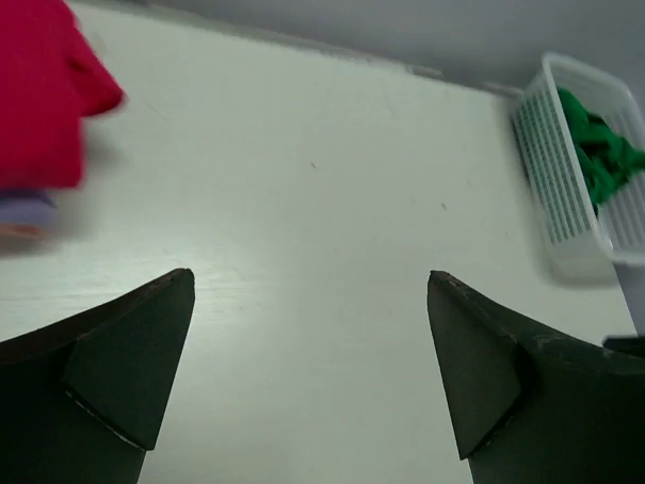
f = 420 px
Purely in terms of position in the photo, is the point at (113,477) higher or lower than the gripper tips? lower
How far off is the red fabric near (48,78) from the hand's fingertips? 25.0cm
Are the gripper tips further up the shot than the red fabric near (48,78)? no
